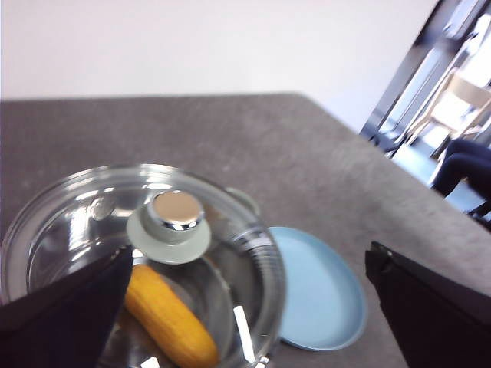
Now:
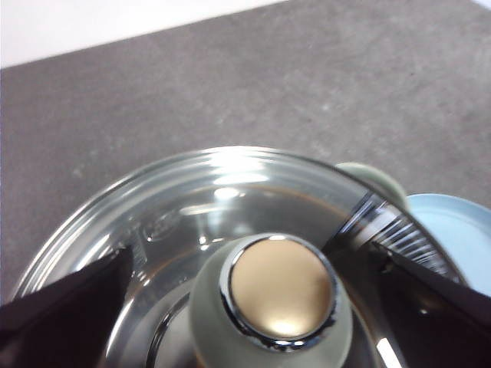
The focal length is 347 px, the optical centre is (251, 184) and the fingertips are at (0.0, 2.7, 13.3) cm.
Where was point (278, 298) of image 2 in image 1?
[176, 213]
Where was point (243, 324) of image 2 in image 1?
[159, 220]
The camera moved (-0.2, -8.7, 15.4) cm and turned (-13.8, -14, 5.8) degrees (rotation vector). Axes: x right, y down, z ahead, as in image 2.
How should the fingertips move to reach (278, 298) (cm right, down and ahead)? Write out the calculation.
Same point in image 1: (176, 213)
Lens distortion: small
Without the rotation = (176, 213) rotated by (13.8, 14, -5.8) degrees = (261, 132)
Disparity in y = 132 - 298 = -166 px
Pixels from centre = 132 - 184 = -52 px
Depth = (focal length * move down - pixels from centre * move ahead) / disparity = (347 * (-8.7) - (-52) * 15.4) / (-166) = (-3018.9 - (-800.8)) / (-166) = -2218.1 / (-166) = 13.4 cm
Right of the camera = (x - centre x) * depth / focal length = (278 - 251) * 13.4 / 347 = 1.0 cm
Down from the camera = (y - centre y) * depth / focal length = (298 - 184) * 13.4 / 347 = 4.4 cm
From the fingertips = (right, down, depth) - fingertips = (1.0, 4.4, 13.4) - (0.0, 2.7, 13.3) = (1.0, 1.7, 0.1) cm
Between the fingers? maybe
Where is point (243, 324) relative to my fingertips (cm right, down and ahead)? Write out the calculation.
Same point in image 1: (159, 220)
Lens distortion: small
Without the rotation = (159, 220) rotated by (13.8, 14, -5.8) degrees = (246, 141)
Disparity in y = 141 - 324 = -183 px
Pixels from centre = 141 - 184 = -43 px
Depth = (focal length * move down - pixels from centre * move ahead) / disparity = (347 * (-8.7) - (-43) * 15.4) / (-183) = (-3018.9 - (-662.2)) / (-183) = -2356.7 / (-183) = 12.9 cm
Right of the camera = (x - centre x) * depth / focal length = (243 - 251) * 12.9 / 347 = -0.3 cm
Down from the camera = (y - centre y) * depth / focal length = (324 - 184) * 12.9 / 347 = 5.2 cm
From the fingertips = (right, down, depth) - fingertips = (-0.3, 5.2, 12.9) - (0.0, 2.7, 13.3) = (-0.3, 2.5, -0.4) cm
Between the fingers? no
